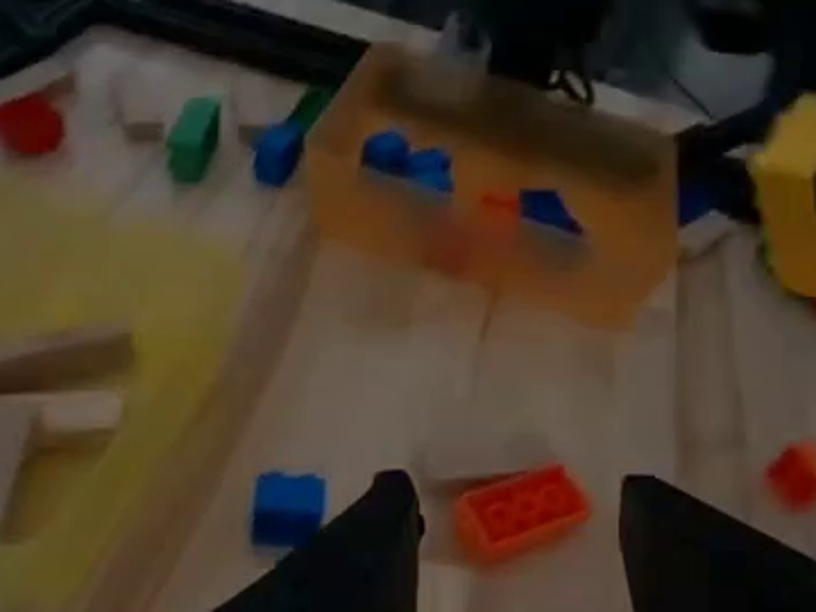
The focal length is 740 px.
> In this picture, how far from the camera is the orange studded brick? A rough figure will do. Spell it out.
Thirty-eight centimetres.
